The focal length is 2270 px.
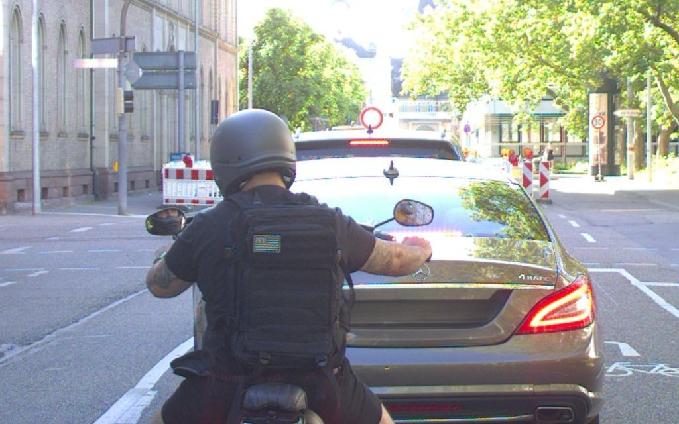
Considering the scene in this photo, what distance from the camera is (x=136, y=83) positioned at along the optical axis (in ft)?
209

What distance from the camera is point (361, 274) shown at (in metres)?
6.96

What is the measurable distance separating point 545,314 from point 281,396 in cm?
307

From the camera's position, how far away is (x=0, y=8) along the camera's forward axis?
4867 centimetres

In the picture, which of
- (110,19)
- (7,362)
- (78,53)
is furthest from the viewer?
(110,19)

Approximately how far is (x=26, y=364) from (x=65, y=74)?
1514 inches

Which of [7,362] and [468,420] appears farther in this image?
[7,362]

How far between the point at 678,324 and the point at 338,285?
494 inches

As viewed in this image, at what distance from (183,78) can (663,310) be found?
4511cm

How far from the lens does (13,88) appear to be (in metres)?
48.7

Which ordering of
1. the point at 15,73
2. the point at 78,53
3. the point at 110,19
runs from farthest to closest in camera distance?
the point at 110,19, the point at 78,53, the point at 15,73

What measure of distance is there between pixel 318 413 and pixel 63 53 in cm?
4812

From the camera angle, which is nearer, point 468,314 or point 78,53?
point 468,314

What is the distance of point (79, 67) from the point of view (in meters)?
55.8

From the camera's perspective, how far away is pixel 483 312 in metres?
9.74

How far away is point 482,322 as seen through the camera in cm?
970

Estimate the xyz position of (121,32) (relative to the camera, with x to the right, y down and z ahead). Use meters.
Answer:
(-5.81, -4.76, 61.00)

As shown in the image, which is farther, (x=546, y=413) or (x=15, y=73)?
(x=15, y=73)

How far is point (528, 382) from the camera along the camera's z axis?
961cm

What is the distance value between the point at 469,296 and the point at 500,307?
0.17 m

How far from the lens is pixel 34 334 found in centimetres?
1871

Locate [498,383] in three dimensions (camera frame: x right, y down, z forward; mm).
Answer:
(675, 720, 9600)

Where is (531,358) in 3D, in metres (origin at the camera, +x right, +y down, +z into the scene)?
(0.82, 0.62, 9.67)
